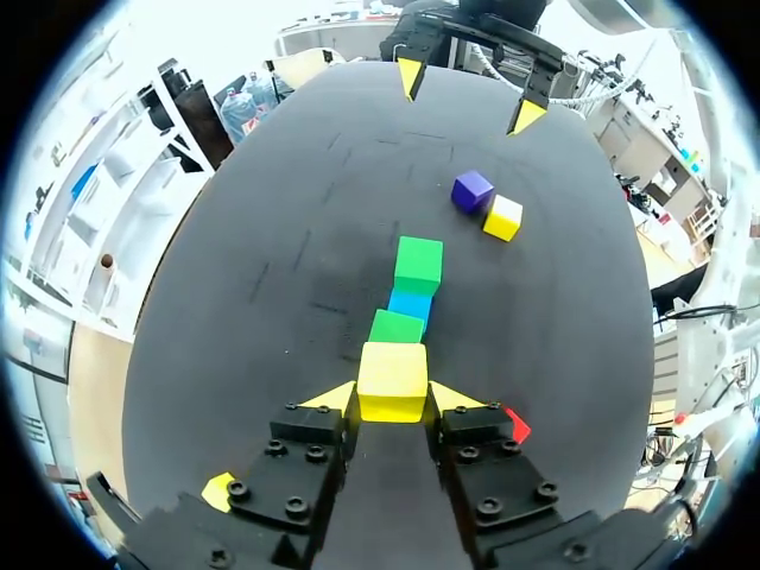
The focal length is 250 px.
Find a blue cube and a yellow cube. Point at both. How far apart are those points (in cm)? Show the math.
Blue cube: at (407, 303), depth ≈ 18.4 cm
Yellow cube: at (392, 385), depth ≈ 10.2 cm
Difference in the image plane ≈ 3.3 cm
Depth difference = 18.4 - 10.2 = 8.2 cm
Distance = √(difference in the image plane² + depth difference²) = √(3.3² + 8.2²) = 8.8 cm
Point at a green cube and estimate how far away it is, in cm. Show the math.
Position in the image: (418, 273)
Opposite edges: (415, 292), (423, 238)
Apparent size = √((423 - 415)² + (292 - 238)²) = 55 px
True size ≈ 3.7 cm
Depth = focal length × true size / apparent size = 250 × 3.7 / 55 = 16.8 cm
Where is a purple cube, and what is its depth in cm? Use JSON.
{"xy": [470, 192], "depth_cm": 22.6}
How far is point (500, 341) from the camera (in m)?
0.202
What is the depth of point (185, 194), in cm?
104.4
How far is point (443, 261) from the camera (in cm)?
22.9
